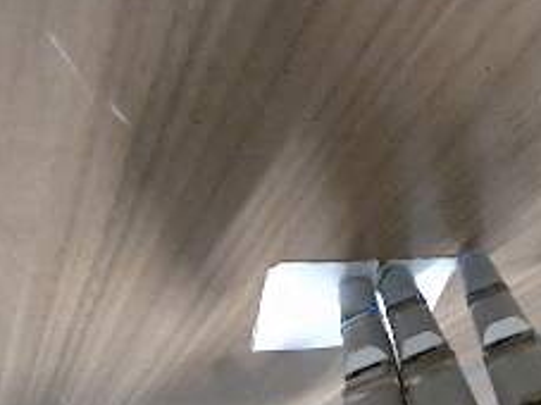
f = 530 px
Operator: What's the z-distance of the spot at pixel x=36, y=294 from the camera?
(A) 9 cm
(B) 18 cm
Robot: B
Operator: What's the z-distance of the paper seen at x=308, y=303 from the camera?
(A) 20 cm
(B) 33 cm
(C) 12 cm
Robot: A
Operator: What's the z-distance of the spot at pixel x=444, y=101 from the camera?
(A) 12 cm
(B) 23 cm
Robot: A
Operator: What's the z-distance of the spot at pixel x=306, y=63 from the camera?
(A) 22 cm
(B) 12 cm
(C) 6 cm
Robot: B
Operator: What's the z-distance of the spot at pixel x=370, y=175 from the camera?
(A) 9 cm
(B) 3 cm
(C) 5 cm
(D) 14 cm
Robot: D
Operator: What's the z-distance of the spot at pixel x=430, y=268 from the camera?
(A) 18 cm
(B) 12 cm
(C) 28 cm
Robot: A
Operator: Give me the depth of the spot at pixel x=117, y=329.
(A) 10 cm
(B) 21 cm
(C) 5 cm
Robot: B
